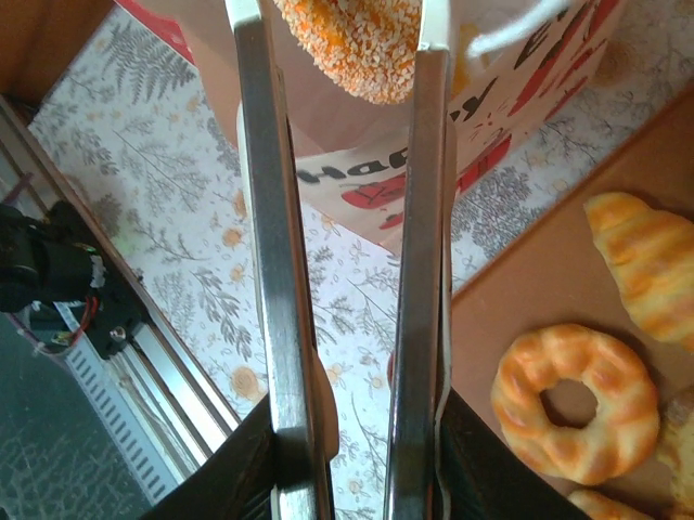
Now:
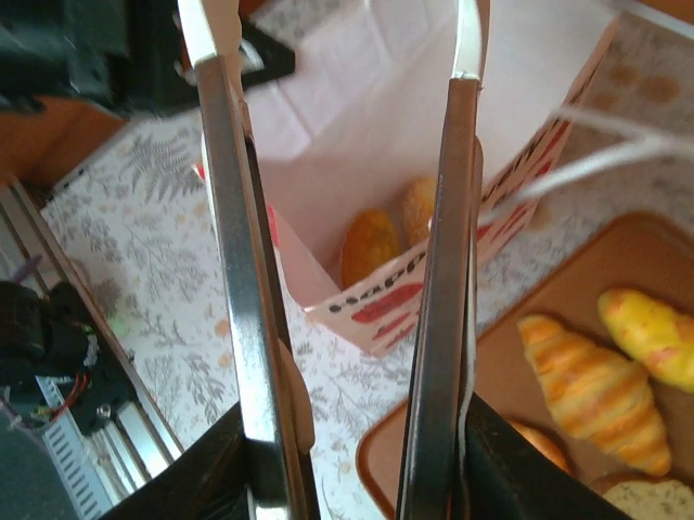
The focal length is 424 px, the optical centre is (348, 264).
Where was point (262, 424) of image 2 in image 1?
moved
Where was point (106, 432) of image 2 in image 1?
[125, 355]
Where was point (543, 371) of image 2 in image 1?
[620, 261]
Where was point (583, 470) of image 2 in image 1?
[668, 378]
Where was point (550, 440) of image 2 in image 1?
[625, 345]
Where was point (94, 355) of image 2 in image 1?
[101, 277]
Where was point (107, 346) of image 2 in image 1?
[114, 266]
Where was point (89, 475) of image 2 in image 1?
[114, 396]
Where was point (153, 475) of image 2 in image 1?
[175, 395]
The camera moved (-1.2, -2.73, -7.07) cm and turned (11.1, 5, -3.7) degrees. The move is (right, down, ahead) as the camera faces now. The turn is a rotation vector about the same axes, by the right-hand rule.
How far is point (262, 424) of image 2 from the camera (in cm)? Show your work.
In image 1: it moved, so can't triangulate
Depth by eye ≈ 7.3 cm
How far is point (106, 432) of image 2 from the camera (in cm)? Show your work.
In image 1: (125, 355)
Lens distortion: small
Without the rotation = (125, 355) rotated by (-11.1, -5, 3.7) degrees = (50, 436)
Disparity in x = 50 - 106 = -56 px
Pixels from centre = 50 - 348 = -298 px
Depth = (focal length * move right - pixels from centre * move ahead) / disparity = (424 * (-1.2) - (-298) * (-7.07)) / (-56) = (-508.8 - 2106.86) / (-56) = -2615.66 / (-56) = 46.7 cm
